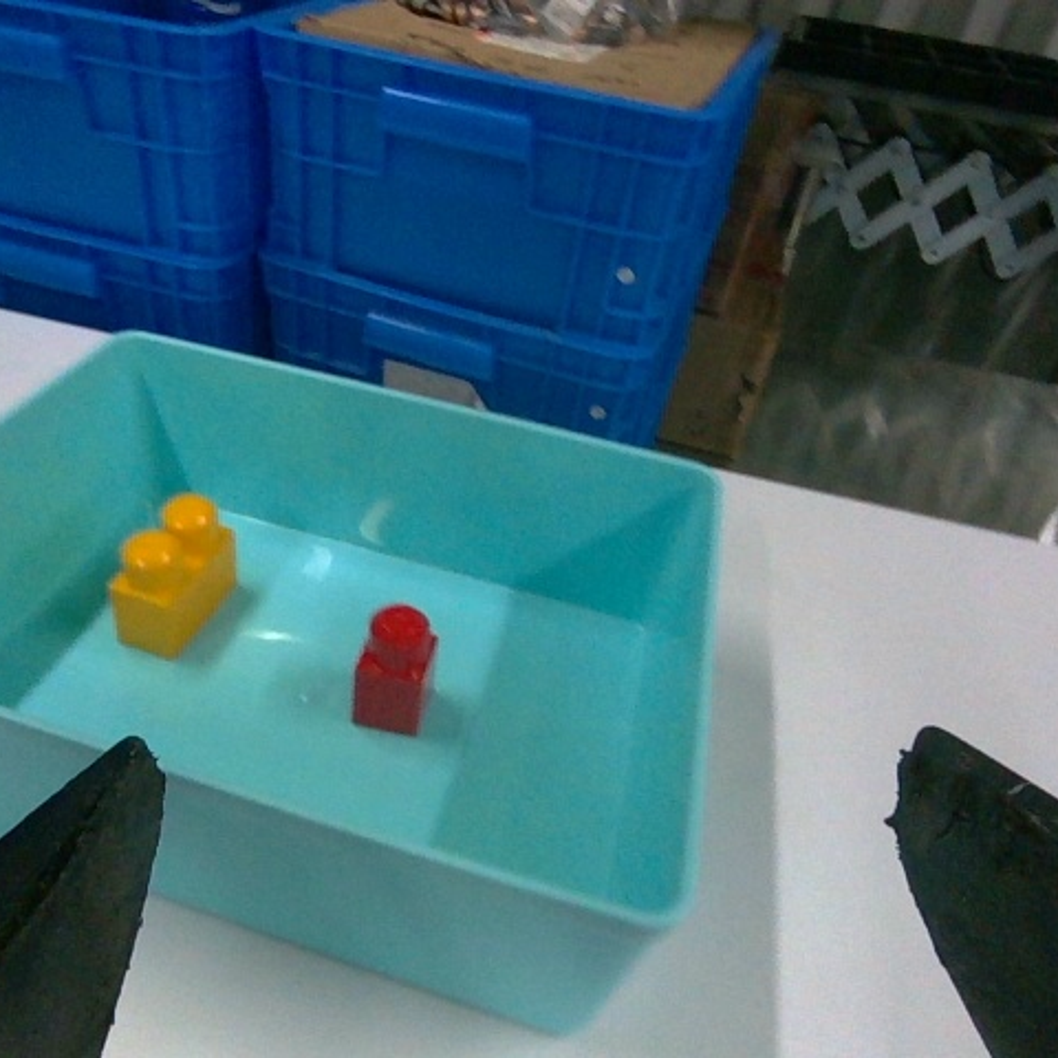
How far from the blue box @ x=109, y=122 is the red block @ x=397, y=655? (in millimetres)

477

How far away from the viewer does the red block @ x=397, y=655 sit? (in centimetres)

37.8

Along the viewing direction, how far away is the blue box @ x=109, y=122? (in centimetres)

62.3

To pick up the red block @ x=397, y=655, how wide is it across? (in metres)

0.031

